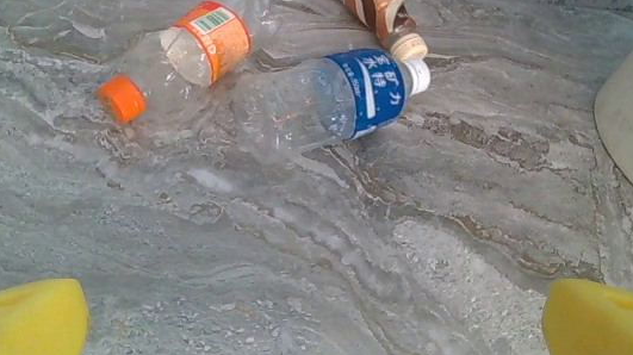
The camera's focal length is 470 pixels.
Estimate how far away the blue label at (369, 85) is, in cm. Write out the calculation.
Actual span ≈ 5.8 cm
Endpoints: (359, 51), (381, 124)
Span in the image = √((381 − 359)² + (124 − 51)²) = 76 px
Depth = focal length × actual span / span in the image = 470 × 5.8 / 76 = 35.9 cm
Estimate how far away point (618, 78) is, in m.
0.45
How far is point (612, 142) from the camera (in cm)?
43.2
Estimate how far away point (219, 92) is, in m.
0.38
